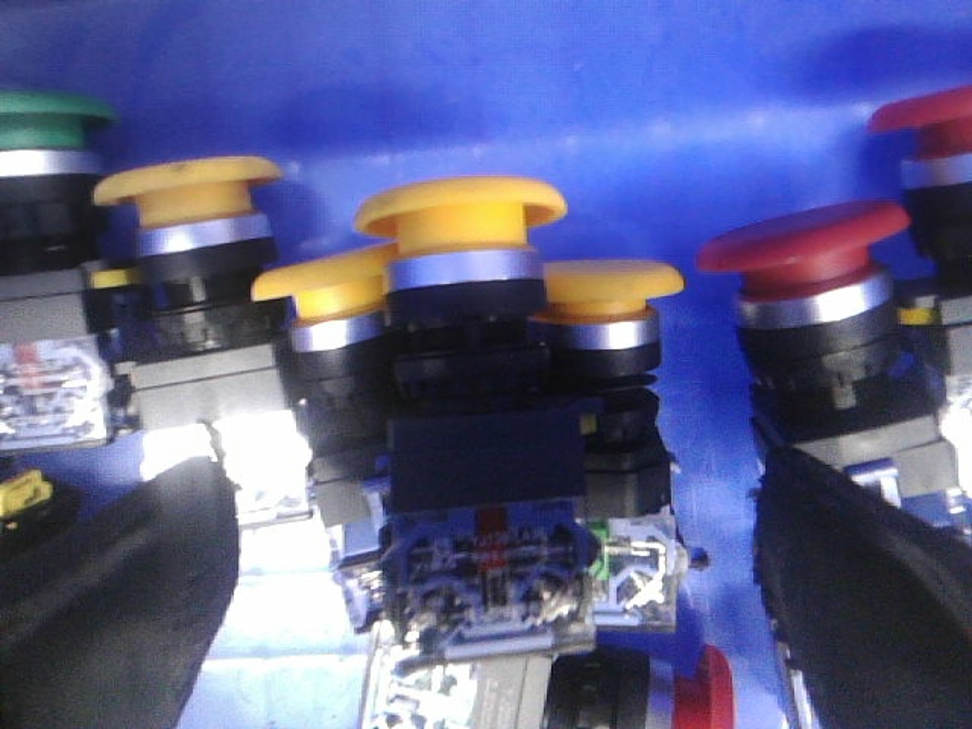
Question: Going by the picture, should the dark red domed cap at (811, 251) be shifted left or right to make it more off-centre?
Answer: right

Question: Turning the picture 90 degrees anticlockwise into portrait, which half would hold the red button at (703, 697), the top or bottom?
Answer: top

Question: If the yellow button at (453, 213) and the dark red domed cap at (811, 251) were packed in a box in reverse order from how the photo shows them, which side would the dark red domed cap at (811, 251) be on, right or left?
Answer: left

